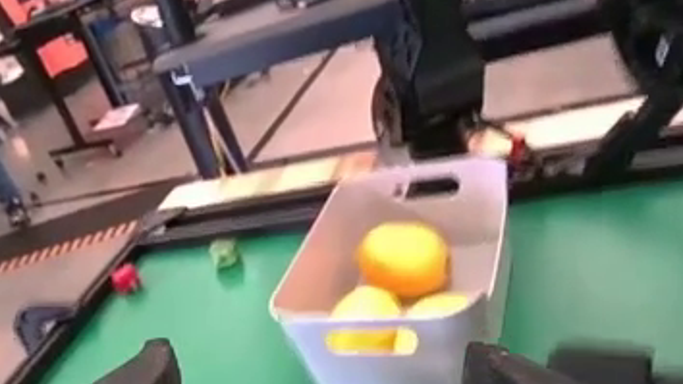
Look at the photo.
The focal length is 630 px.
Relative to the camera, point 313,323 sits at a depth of 39 cm.
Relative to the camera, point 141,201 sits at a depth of 336 cm.
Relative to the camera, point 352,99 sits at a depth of 375 cm.
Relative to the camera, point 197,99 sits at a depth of 114 cm.
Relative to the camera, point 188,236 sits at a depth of 71 cm.
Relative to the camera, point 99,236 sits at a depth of 309 cm.
